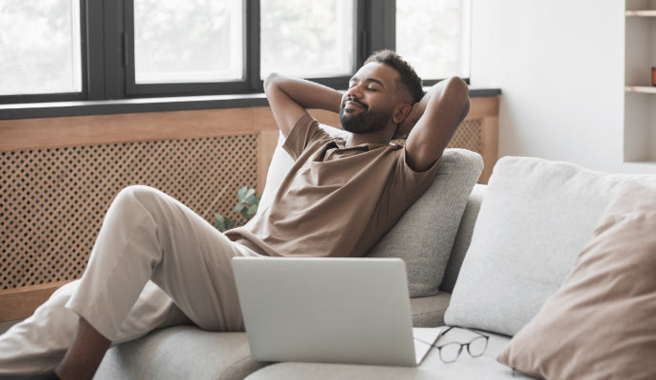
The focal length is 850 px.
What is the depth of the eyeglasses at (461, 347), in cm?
183.4
